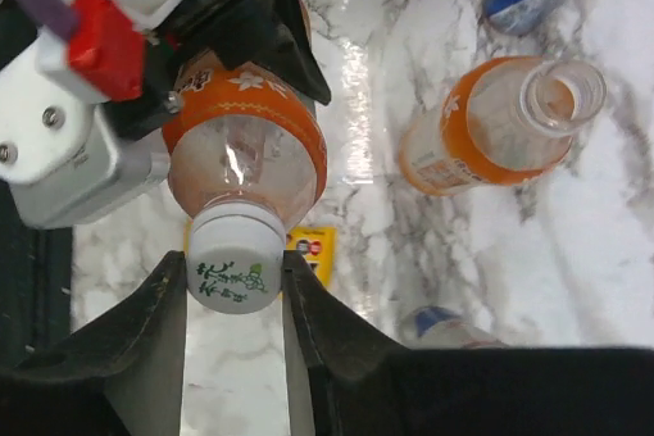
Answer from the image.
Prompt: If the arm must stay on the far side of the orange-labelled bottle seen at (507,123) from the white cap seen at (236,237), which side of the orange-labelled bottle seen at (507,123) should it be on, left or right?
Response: right

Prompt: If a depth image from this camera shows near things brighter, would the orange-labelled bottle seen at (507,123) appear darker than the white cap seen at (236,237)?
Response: yes

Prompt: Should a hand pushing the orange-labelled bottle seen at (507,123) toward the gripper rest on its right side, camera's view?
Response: yes

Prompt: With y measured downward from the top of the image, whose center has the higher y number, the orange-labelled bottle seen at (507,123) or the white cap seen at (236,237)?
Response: the white cap

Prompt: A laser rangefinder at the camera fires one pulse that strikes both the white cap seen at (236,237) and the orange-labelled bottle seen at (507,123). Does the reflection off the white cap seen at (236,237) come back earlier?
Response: yes

